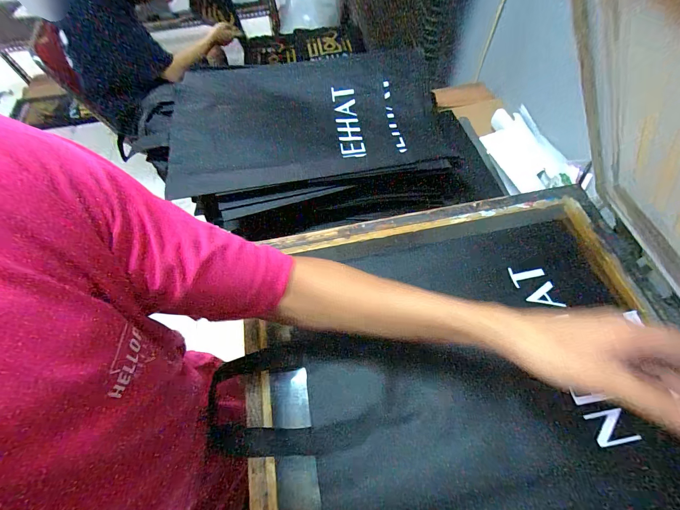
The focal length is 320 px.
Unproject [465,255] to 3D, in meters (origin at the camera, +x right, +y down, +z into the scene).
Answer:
(0.202, 0.000, 0.508)

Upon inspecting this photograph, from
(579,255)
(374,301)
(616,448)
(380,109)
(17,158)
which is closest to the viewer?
(17,158)

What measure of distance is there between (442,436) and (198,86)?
2.575ft

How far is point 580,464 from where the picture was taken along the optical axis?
360mm

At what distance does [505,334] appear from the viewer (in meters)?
0.264

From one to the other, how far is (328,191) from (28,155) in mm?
423

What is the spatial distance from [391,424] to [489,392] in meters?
0.129

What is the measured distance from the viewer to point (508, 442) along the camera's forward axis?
14.78 inches

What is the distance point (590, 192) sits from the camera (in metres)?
0.646

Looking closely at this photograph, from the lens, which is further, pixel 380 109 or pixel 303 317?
pixel 380 109

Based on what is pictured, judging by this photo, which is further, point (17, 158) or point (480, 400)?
point (480, 400)

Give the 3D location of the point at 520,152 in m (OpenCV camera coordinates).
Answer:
(0.500, -0.284, 0.876)

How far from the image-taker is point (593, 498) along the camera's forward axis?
1.139ft

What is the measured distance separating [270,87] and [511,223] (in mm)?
624

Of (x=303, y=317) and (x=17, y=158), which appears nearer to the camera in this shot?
(x=17, y=158)

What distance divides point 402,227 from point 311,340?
24.0cm

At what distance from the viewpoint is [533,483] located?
0.359 meters

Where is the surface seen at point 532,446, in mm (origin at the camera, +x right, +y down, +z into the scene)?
(227, 225, 372)

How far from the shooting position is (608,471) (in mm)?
354

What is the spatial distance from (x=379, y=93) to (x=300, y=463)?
2.374ft

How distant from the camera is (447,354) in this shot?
0.418m

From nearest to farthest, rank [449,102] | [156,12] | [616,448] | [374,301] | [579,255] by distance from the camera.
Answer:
[374,301] → [616,448] → [579,255] → [449,102] → [156,12]

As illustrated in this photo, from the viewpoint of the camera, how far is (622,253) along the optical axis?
18.65 inches
